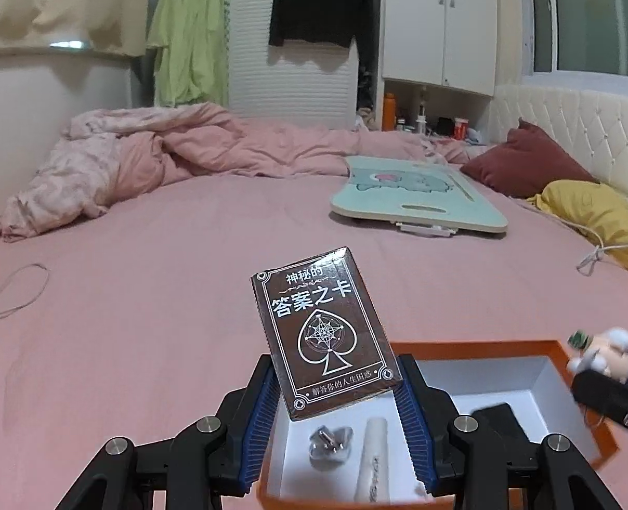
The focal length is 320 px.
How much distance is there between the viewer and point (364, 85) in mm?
1500

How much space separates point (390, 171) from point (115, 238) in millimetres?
748

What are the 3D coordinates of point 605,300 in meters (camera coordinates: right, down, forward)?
(0.489, 0.064, 0.367)

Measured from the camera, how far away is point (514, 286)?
1.369ft

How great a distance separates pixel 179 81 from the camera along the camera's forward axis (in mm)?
1170

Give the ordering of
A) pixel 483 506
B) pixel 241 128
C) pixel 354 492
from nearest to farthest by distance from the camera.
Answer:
1. pixel 483 506
2. pixel 354 492
3. pixel 241 128

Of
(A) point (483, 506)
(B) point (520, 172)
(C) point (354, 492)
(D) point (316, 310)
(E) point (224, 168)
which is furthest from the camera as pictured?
(E) point (224, 168)

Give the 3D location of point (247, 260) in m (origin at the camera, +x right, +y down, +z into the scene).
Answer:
(-0.103, 0.008, 0.489)

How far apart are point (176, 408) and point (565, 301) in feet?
1.734

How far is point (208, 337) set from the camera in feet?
1.075

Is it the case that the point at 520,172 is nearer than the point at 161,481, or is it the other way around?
the point at 161,481

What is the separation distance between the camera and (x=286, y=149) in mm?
1070

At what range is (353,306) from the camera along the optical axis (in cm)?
10.7

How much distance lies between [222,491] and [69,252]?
67.0 centimetres

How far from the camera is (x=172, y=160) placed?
990mm

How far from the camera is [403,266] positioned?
0.472 metres

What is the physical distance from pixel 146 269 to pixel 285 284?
1.426 feet

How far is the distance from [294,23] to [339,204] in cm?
115.2

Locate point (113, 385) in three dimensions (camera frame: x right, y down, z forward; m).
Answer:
(-0.203, 0.123, 0.253)

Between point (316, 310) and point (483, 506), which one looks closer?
point (483, 506)

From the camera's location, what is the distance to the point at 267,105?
1.451 metres

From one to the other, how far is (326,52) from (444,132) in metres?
0.831
